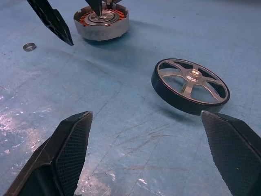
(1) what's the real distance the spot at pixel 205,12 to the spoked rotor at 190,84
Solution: The distance is about 274 mm.
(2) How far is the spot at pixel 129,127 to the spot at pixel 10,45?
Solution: I'd say 276 mm.
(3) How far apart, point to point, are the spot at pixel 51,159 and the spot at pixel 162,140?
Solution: Just about 124 mm.
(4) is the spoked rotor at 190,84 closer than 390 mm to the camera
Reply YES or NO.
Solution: YES
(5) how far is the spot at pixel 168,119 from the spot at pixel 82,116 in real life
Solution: About 116 mm.
